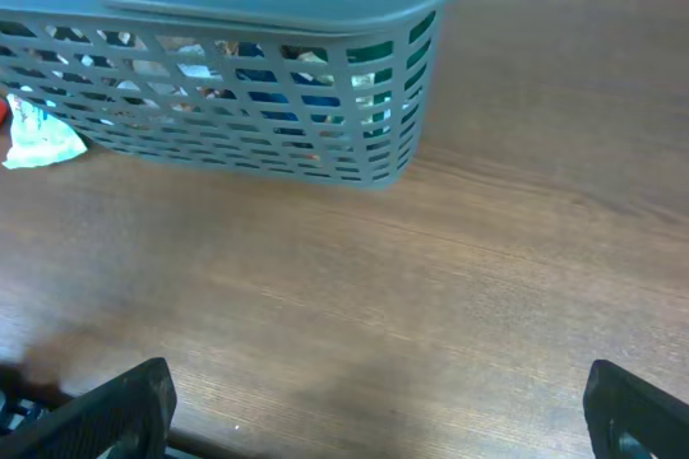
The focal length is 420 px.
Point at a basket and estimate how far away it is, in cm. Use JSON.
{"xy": [266, 91], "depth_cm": 26.5}
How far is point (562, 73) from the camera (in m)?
0.48
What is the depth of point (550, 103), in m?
0.47
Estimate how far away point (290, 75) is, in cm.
24.1
